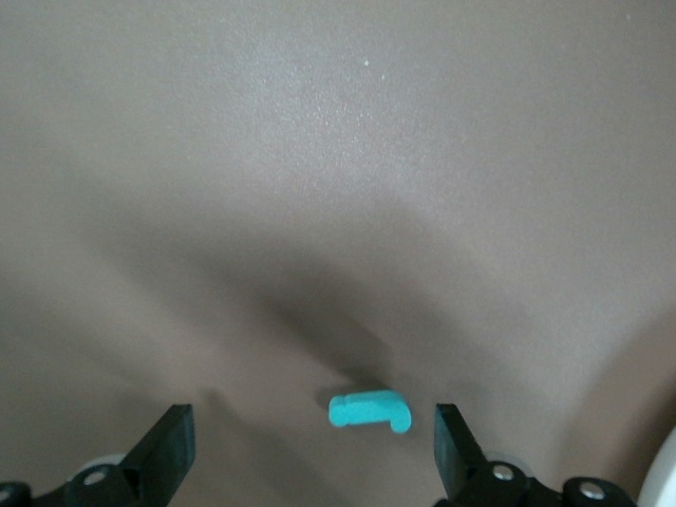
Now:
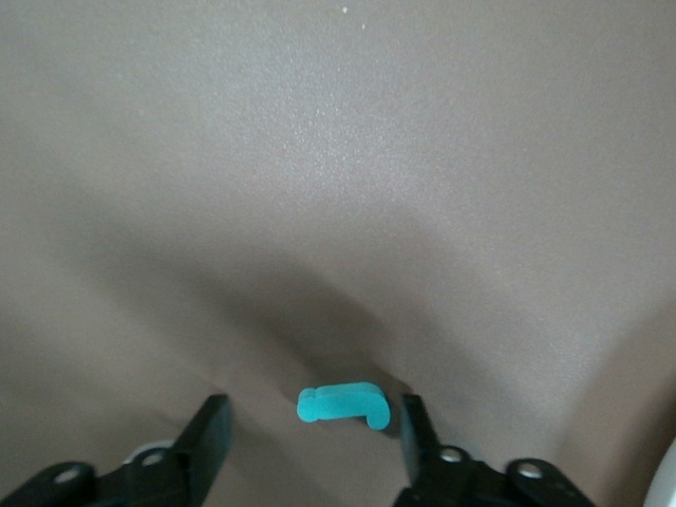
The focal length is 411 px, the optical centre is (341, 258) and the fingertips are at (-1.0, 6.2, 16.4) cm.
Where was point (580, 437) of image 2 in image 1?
[586, 429]
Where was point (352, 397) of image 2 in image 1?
[377, 404]
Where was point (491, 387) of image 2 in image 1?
[499, 380]
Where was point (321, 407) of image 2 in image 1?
[350, 414]
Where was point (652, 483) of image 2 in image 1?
[650, 470]
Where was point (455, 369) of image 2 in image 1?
[464, 361]
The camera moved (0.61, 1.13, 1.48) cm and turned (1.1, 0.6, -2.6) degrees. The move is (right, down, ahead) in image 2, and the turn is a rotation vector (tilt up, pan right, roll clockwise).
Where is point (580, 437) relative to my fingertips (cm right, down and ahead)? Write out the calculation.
Match in image 1: (586, 429)
Lens distortion: small
Without the rotation = (586, 429) rotated by (-1.1, -0.6, 2.6) degrees = (574, 448)
Disparity in y = 448 − 437 = 11 px
Pixels from centre = 448 − 258 = 190 px
Depth = (focal length × move down − pixels from centre × move ahead) / disparity = (411 × 1.13 − 190 × 1.48) / 11 = (464.43 − 281.2) / 11 = 183.23 / 11 = 16.7 cm
Right of the camera ≈ 9.9 cm
Down from the camera ≈ 7.4 cm
Offset = (right, down, depth) − fingertips = (9.9, 7.4, 16.7) − (-1.0, 6.2, 16.4) = (10.9, 1.2, 0.3) cm
Between the fingers? no
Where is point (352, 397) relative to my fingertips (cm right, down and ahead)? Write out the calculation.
Match in image 1: (377, 404)
Lens distortion: small
Without the rotation = (377, 404) rotated by (-1.1, -0.6, 2.6) degrees = (366, 414)
Disparity in y = 414 − 397 = 17 px
Pixels from centre = 414 − 258 = 156 px
Depth = (focal length × move down − pixels from centre × move ahead) / disparity = (411 × 1.13 − 156 × 1.48) / 17 = (464.43 − 230.88) / 17 = 233.55 / 17 = 13.7 cm
Right of the camera = (x − centre x) × depth / focal length = (352 − 341) × 13.7 / 411 = 0.4 cm
Down from the camera = (y − centre y) × depth / focal length = (397 − 258) × 13.7 / 411 = 4.6 cm
Offset = (right, down, depth) − fingertips = (0.4, 4.6, 13.7) − (-1.0, 6.2, 16.4) = (1.4, -1.6, -2.7) cm
Between the fingers? maybe
